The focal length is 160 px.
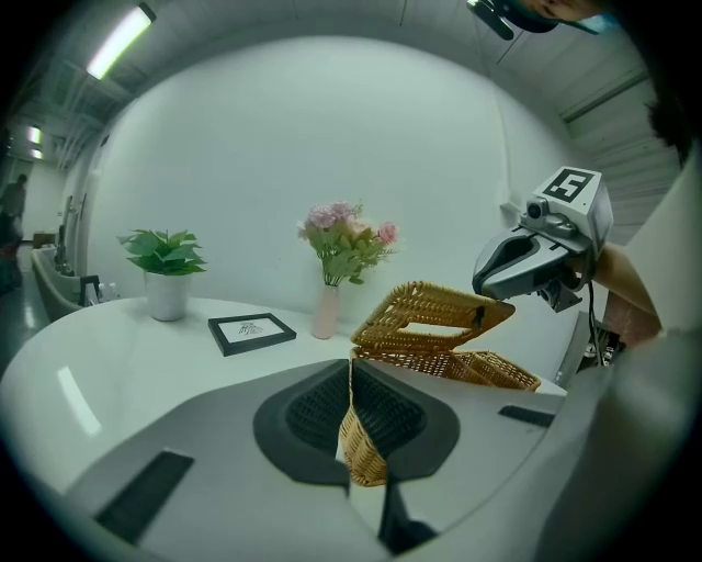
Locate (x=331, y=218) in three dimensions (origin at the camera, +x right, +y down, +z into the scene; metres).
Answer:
(-0.038, -0.110, 0.290)

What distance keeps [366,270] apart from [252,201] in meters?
0.45

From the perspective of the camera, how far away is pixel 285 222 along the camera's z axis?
19.07 inches

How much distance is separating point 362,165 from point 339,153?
0.09 m

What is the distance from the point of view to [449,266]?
1.685 feet

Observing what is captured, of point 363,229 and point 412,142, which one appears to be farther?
point 412,142

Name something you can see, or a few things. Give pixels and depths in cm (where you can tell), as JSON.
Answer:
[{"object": "box", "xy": [483, 370], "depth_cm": 23.0}, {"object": "lid", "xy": [433, 313]}]

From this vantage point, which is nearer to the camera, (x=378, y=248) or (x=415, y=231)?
(x=378, y=248)

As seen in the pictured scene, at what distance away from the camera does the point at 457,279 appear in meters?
0.52

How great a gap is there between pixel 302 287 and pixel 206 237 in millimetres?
415

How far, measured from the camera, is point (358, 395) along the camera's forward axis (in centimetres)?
9.6

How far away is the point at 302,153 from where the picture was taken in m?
0.47

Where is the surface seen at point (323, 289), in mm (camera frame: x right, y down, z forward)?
(-68, 23, 373)

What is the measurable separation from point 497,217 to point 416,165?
37.7cm

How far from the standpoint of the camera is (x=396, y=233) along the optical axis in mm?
323

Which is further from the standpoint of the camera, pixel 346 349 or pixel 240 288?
pixel 240 288

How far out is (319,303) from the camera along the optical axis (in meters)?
0.37

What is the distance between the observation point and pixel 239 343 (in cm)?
25.0
